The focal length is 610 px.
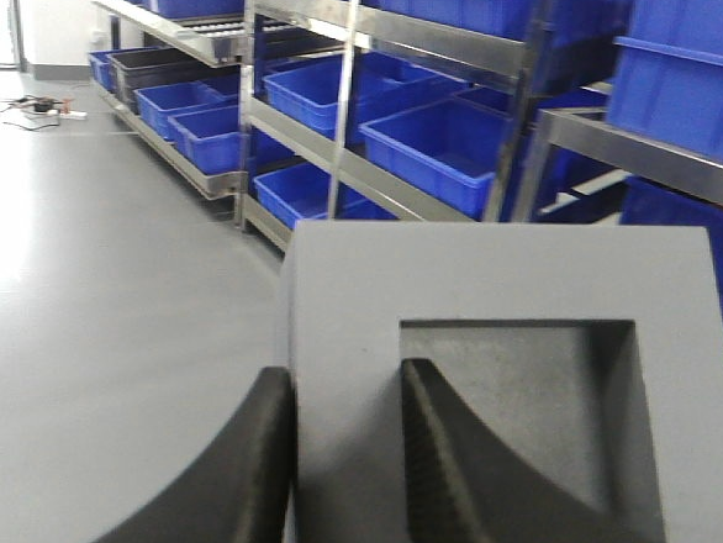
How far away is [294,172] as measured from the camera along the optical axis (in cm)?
240.2

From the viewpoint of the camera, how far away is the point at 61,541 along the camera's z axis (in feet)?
4.01

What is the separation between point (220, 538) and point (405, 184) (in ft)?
5.22

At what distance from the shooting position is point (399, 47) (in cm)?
155.4

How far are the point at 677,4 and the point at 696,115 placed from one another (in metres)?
0.19

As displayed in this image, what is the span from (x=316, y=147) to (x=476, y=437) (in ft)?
6.37

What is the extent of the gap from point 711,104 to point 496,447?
3.784ft

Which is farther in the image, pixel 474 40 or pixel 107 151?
pixel 107 151

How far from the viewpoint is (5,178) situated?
2757mm

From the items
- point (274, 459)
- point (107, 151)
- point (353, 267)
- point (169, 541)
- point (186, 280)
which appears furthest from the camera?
point (107, 151)

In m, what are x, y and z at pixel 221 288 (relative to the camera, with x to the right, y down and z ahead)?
(-0.499, 0.060, 2.169)

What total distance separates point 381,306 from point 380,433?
0.077ft

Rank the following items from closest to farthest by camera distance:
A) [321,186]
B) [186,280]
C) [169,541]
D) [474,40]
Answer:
[169,541] < [474,40] < [186,280] < [321,186]

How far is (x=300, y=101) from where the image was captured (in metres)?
1.99

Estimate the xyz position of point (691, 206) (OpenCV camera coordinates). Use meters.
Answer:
(0.705, -0.140, 1.337)

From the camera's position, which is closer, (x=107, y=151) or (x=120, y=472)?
(x=120, y=472)

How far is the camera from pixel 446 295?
121 millimetres

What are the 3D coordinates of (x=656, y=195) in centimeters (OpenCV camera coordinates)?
(66.8, -17.3, 140.9)

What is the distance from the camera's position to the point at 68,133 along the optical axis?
339.9 centimetres

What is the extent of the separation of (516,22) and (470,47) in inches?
4.32

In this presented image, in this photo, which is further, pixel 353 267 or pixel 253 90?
pixel 253 90

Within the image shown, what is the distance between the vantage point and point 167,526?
6.8cm

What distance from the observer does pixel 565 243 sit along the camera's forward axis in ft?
0.42
